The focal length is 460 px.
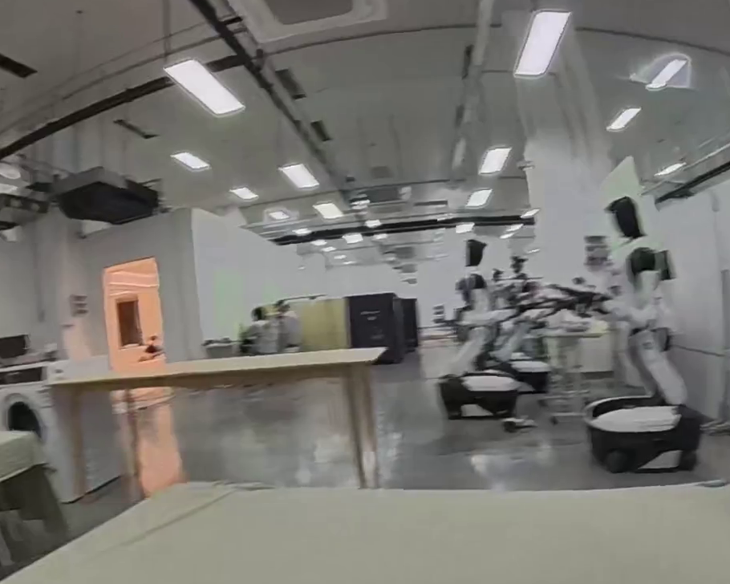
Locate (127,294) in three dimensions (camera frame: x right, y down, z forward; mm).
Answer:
(-4274, -111, 7562)

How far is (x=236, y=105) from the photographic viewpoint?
473.4cm

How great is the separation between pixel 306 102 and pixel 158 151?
3.113 metres

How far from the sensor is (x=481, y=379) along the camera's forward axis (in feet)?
12.597

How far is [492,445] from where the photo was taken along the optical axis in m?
3.052

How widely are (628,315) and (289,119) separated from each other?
4.741 m

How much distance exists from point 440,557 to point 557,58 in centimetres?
693.1

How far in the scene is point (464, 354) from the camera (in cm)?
398.4

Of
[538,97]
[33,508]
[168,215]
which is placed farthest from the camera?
[168,215]

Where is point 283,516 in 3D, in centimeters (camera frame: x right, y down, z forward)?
(-18.0, 51.7, 95.3)

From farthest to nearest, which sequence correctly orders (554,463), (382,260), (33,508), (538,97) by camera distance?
(382,260) > (538,97) > (554,463) > (33,508)

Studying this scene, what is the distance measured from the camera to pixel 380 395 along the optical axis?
5.489m

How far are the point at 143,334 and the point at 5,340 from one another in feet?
8.437

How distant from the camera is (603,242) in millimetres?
5367

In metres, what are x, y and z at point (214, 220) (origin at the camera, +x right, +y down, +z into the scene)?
(-2.569, -1.333, 7.725)

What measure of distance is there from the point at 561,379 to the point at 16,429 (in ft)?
16.268

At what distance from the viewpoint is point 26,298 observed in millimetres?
6400

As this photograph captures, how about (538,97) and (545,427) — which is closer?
(545,427)

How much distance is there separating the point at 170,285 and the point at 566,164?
626.3 centimetres

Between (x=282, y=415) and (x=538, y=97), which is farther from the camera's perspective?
(x=538, y=97)

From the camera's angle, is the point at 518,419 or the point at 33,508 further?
the point at 518,419

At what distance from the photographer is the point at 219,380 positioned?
193.8 centimetres

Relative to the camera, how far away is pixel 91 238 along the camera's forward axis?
7310mm
